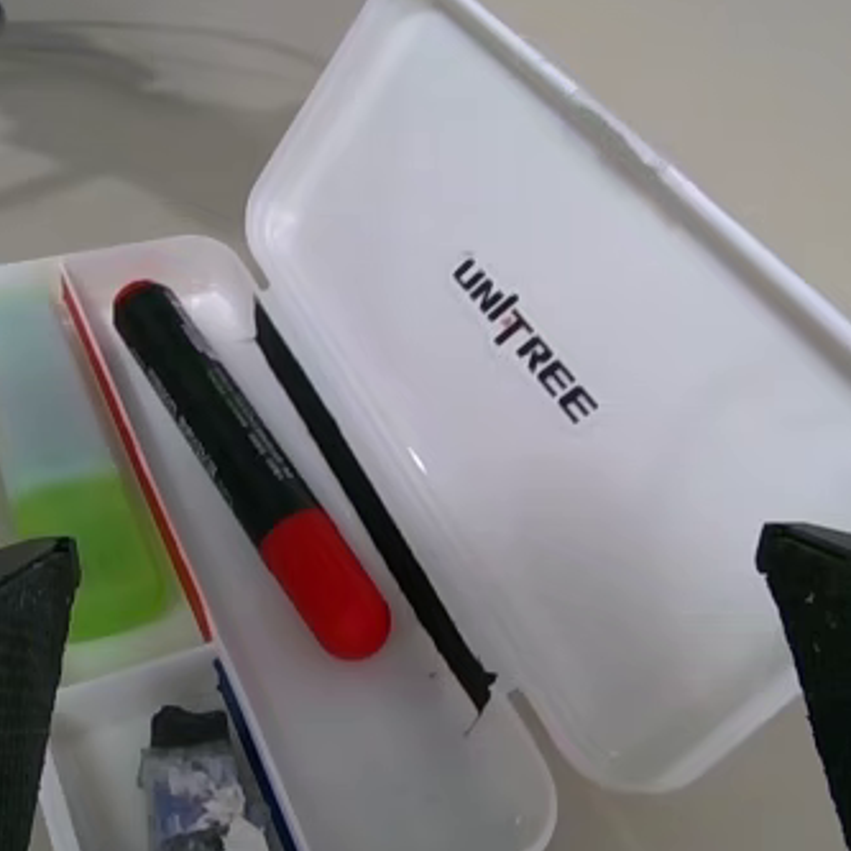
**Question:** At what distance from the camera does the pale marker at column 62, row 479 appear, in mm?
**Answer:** roughly 242 mm

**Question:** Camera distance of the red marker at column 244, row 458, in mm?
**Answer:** roughly 242 mm

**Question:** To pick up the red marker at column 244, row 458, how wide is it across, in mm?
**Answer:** roughly 18 mm

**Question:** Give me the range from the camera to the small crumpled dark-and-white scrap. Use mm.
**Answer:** roughly 178 mm

